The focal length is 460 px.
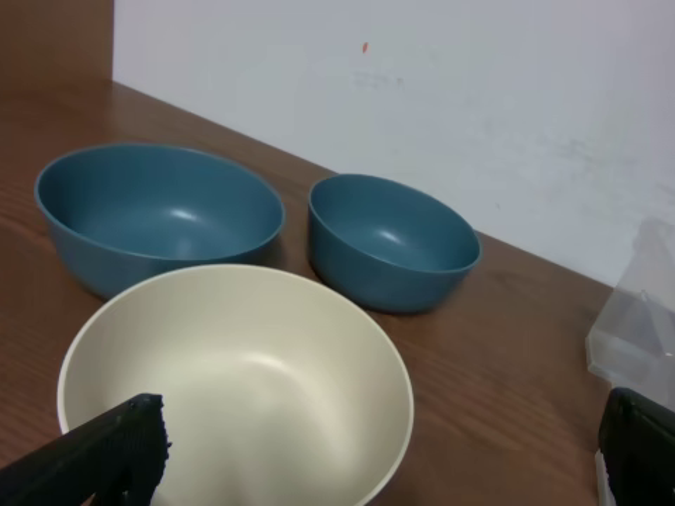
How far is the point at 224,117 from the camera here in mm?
651

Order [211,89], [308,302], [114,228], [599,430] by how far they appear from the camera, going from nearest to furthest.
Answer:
[599,430], [308,302], [114,228], [211,89]

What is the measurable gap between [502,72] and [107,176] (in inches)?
16.46

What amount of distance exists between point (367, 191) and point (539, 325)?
0.23m

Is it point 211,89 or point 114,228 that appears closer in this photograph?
point 114,228

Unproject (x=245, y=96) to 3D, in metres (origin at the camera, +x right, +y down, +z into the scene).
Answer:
(-0.122, -0.211, 0.626)

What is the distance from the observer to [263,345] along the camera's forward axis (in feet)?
1.00

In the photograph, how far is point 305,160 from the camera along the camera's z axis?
63.7 cm

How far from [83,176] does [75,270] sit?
0.300ft

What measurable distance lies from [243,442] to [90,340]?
98 mm

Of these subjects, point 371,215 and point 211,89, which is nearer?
point 371,215

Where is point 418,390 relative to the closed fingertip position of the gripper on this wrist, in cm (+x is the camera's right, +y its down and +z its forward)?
(5.4, 6.8, 24.1)

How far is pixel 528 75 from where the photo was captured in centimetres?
49.7

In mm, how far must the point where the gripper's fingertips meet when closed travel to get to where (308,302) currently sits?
204

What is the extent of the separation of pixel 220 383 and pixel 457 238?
0.861 feet

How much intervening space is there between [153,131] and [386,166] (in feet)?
0.96

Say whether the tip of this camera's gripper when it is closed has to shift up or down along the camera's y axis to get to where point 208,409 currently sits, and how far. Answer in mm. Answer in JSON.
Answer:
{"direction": "down", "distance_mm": 58}

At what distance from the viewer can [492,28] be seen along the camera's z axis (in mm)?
489

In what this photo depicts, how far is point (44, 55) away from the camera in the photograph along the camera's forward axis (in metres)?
0.58

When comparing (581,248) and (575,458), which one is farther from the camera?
(581,248)

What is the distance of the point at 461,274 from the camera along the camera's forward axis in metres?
0.37

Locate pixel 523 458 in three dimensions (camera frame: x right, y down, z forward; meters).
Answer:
(0.130, 0.144, 0.307)

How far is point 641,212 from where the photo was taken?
1.700 feet

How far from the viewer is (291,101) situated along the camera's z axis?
607mm

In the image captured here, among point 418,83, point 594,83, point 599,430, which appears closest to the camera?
point 599,430

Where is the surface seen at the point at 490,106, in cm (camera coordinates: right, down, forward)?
(18.0, -17.3, 52.4)

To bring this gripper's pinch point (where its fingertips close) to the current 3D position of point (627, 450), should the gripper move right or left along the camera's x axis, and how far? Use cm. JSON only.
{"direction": "right", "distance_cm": 4.2}
